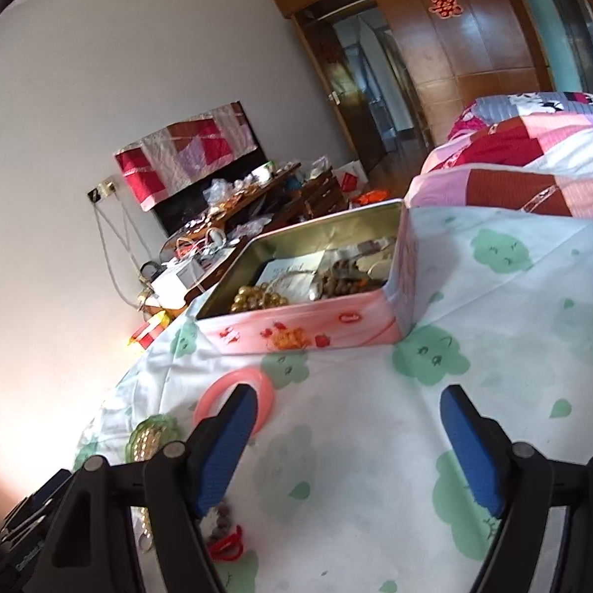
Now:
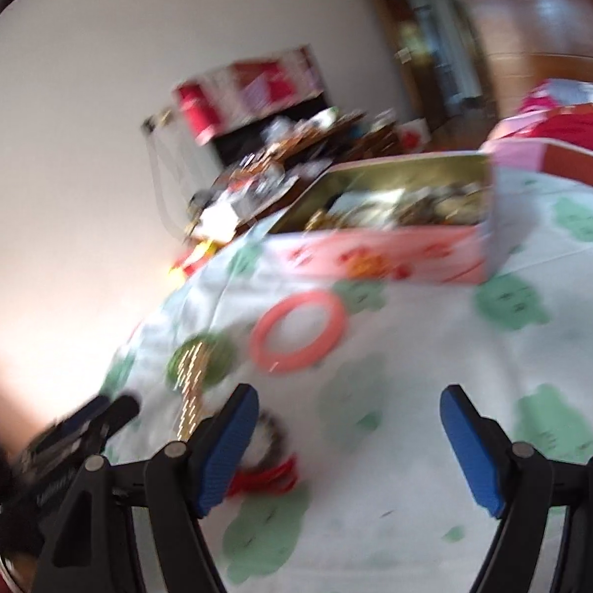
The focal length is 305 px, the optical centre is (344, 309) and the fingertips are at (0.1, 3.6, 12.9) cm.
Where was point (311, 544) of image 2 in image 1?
out of view
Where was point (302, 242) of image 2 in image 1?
[227, 323]
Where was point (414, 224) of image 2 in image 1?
[332, 288]
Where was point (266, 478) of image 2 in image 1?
[218, 547]
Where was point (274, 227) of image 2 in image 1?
[203, 307]
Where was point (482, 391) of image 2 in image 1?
[404, 451]
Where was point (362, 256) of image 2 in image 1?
[282, 331]
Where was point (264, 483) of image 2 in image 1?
[217, 551]
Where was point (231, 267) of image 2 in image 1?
[173, 347]
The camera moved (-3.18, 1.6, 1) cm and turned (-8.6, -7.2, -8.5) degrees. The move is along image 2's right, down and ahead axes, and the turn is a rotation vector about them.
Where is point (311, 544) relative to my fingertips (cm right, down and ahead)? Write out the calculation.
Match in image 1: out of view, so can't triangulate
Depth by eye: about 11.2 cm
Right of the camera: about -1.6 cm
Down from the camera: about 11.2 cm
From the fingertips = (right, down, depth) - fingertips = (-1.6, 11.2, 11.2) - (0.1, 3.6, 12.9) = (-1.7, 7.6, -1.7) cm
Is that point where the fingertips would close? no
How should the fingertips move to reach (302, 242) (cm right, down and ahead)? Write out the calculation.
Match in image 1: (227, 323)
Lens distortion: too large to triangulate
Depth by eye: about 24.8 cm
Right of the camera: about -3.5 cm
Down from the camera: about -5.6 cm
From the fingertips = (right, down, depth) - fingertips = (-3.5, -5.6, 24.8) - (0.1, 3.6, 12.9) = (-3.6, -9.2, 11.9) cm
Is that point where the fingertips would close? no
